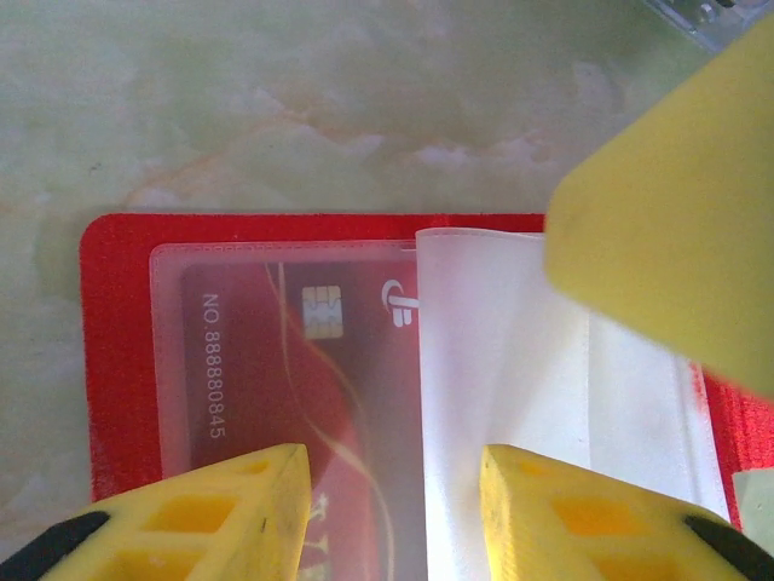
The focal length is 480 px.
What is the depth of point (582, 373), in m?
0.121
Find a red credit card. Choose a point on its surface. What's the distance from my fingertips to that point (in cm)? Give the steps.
Where the fingertips would meet: pixel (392, 439), depth ≈ 9.5 cm
Red credit card: pixel (302, 350), depth ≈ 9.9 cm
Forward = object depth - fingertip depth = 9.9 - 9.5 = 0.4 cm
Right of the fingertips ≈ -1.9 cm
Down from the fingertips ≈ -1.7 cm
Total distance = sqrt(forward^2 + right^2 + down^2) = sqrt(0.4^2 + (-1.9)^2 + (-1.7)^2) = 2.6 cm
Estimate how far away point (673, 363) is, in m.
0.132
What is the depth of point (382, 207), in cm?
11.2
